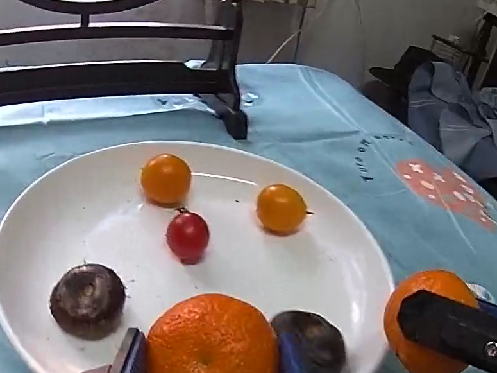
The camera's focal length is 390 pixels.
Input: If the arm drove the camera straight at either of the red cherry tomato at <186, 230> or the orange fruit at <211, 349> at the same speed, which would leave more time to stop before impact?
A: the red cherry tomato
B: the orange fruit
Output: A
Input: Scrolling through this picture from its lower end, which of the orange fruit at <211, 349> or the red cherry tomato at <186, 230> do you come across first?
A: the red cherry tomato
B: the orange fruit
Output: B
Input: If the screen darkens row by row starting at the top, which of the red cherry tomato at <186, 230> or the orange fruit at <211, 349> goes dark first?
A: the red cherry tomato
B: the orange fruit
Output: A
Input: If you covered the half of the photo that doesn't show the part of the white plate at <87, 210>, which half would stay visible, right or left?
A: right
B: left
Output: B
Input: Is it false that the orange fruit at <211, 349> is closer to the camera than the red cherry tomato at <186, 230>?
A: yes
B: no
Output: B
